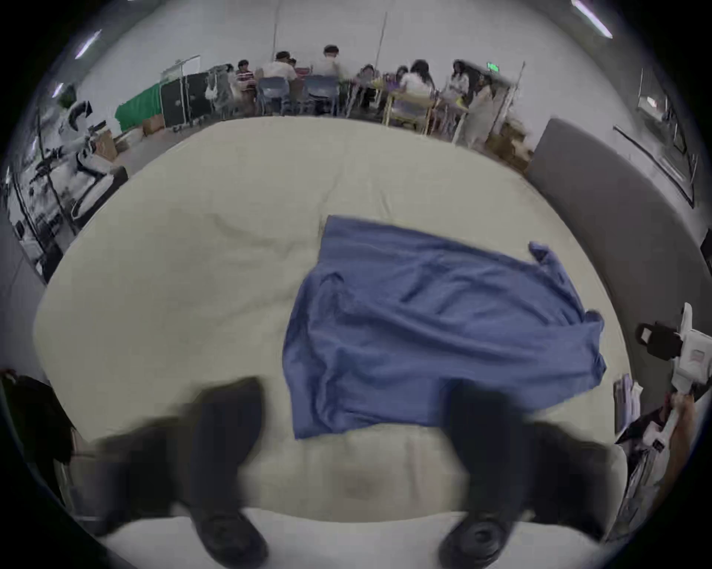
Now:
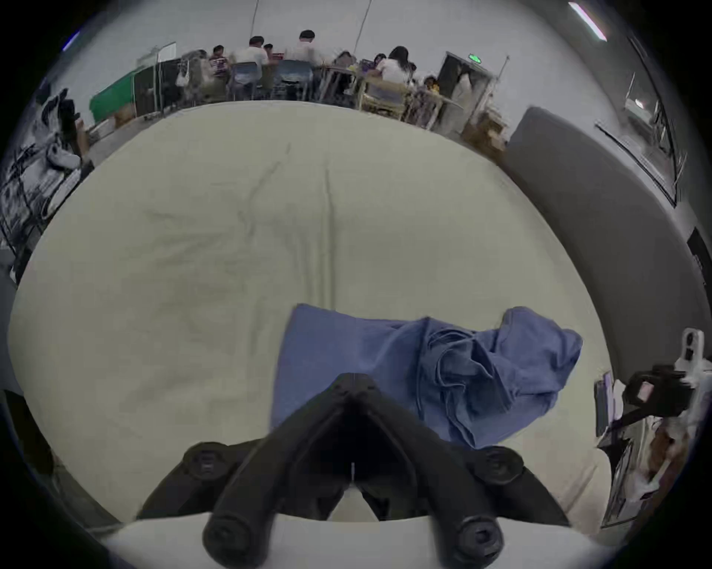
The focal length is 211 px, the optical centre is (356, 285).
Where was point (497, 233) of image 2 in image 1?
[528, 242]
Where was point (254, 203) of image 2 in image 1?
[320, 211]
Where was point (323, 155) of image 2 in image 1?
[371, 170]
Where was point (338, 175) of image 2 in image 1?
[388, 188]
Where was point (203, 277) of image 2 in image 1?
[281, 273]
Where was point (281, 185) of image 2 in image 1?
[340, 196]
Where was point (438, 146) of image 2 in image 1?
[469, 160]
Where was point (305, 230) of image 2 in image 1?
[369, 237]
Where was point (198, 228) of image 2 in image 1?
[269, 230]
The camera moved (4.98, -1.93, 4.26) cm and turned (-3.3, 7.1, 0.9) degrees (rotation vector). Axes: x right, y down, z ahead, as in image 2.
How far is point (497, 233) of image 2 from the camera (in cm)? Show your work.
In image 1: (528, 242)
Lens distortion: too large to triangulate
Depth by eye ~ 42.3 cm
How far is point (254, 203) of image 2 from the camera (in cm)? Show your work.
In image 1: (320, 211)
Lens distortion: too large to triangulate
Depth by eye ~ 28.7 cm
